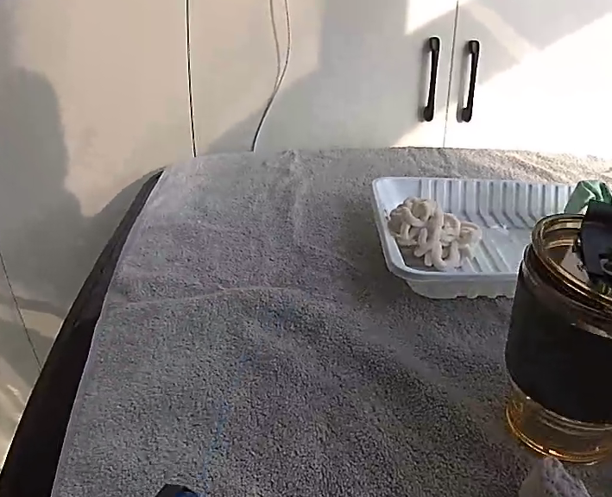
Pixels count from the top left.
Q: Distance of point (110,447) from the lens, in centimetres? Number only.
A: 27.2
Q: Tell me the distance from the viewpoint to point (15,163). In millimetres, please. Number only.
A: 768
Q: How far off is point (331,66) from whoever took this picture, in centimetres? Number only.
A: 74.7
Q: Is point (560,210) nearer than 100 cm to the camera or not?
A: yes
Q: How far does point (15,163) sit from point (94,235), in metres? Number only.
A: 0.185
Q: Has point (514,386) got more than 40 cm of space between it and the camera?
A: no
